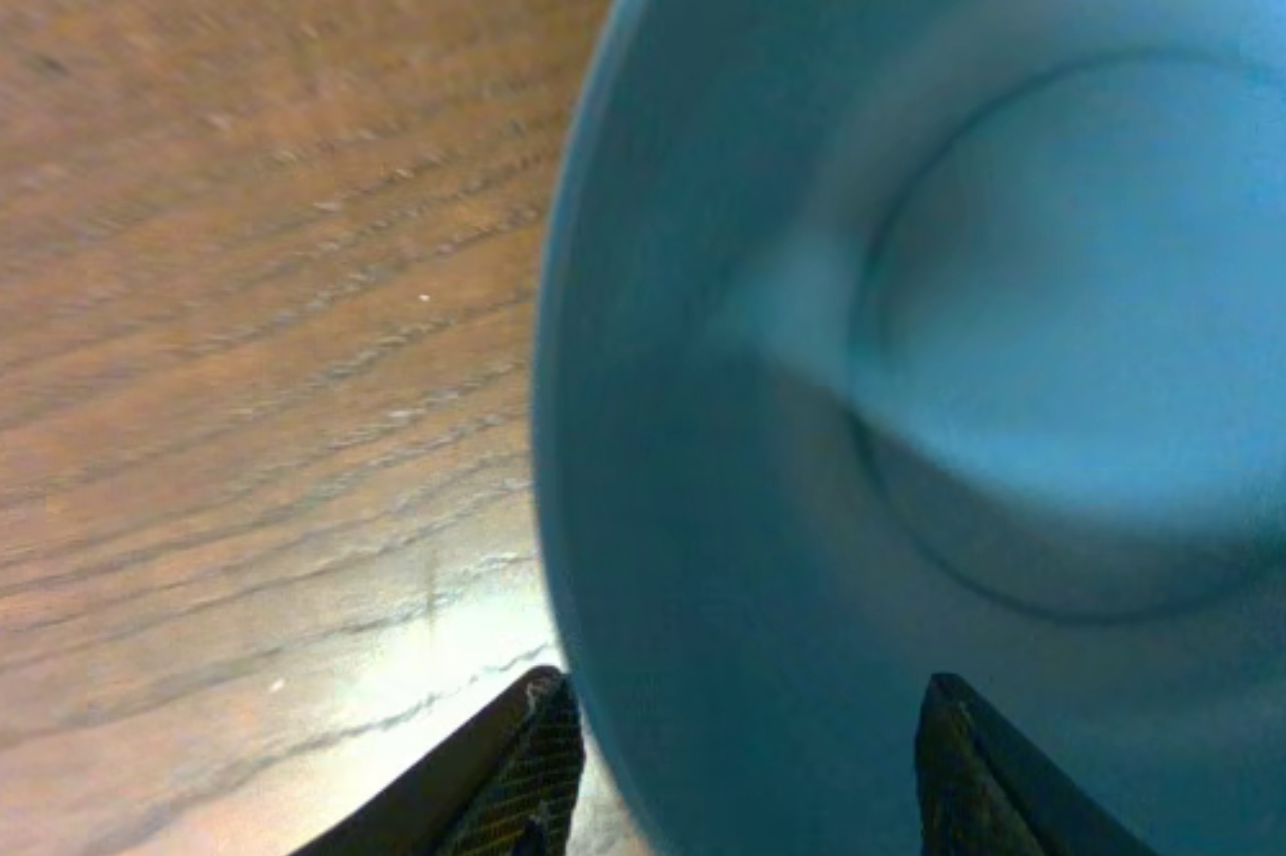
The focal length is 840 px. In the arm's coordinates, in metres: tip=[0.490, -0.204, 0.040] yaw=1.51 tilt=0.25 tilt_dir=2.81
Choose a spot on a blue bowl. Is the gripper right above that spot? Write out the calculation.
Blue bowl: pixel (1050, 358)
Spot straight below the gripper: (736, 737)
Gap right in the image ≈ 0.054 m
Gap up in the image ≈ 0.039 m
Image right, in the arm's axes = (cos(yaw), sin(yaw)) = (cos(1.51), sin(1.51)) = (0.061, 0.998)
Image up, in the arm's axes = (-sin(yaw), cos(yaw)) = (-0.998, 0.061)
Move = gap right × image right + gap up × image up = 0.054 × (0.061, 0.998) + 0.039 × (-0.998, 0.061) = (-0.036, 0.056) m
New position = tip + move = (0.490, -0.204) + (-0.036, 0.056) = (0.454, -0.148) m
Length of the move = √((-0.036)² + 0.056²) = 0.067 m
Lined up (within 0.02 m)? 0.067 ≥ 0.02, so no
